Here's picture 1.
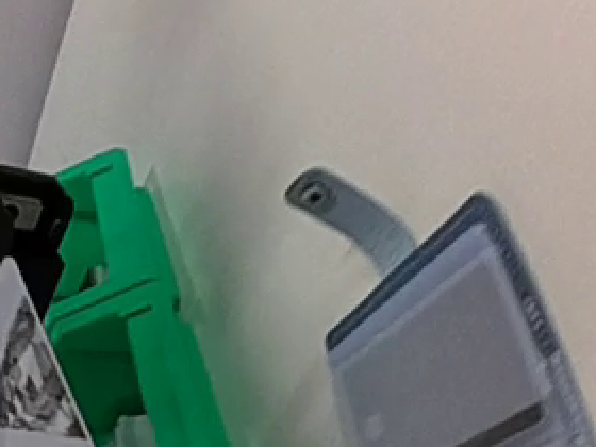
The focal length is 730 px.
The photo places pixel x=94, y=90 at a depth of 613 millimetres.
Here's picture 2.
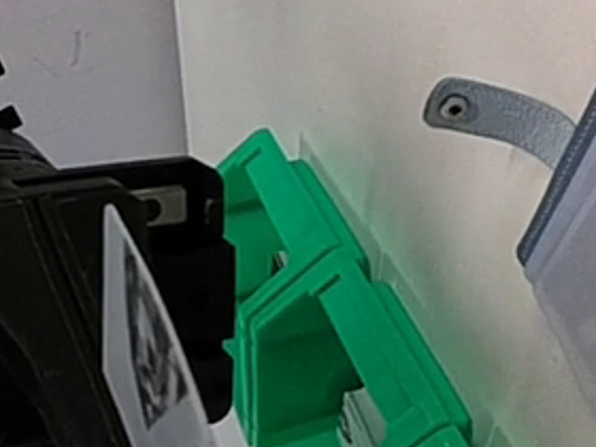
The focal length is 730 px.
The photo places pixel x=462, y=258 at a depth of 322 millimetres.
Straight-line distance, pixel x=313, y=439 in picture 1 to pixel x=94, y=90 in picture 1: 420 millimetres.
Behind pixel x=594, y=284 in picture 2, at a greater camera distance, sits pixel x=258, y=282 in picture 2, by 315 millimetres.
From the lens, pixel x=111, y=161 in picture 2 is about 894 millimetres away.
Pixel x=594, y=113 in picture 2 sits 211 millimetres from the camera.
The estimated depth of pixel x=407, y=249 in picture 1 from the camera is 269 millimetres.
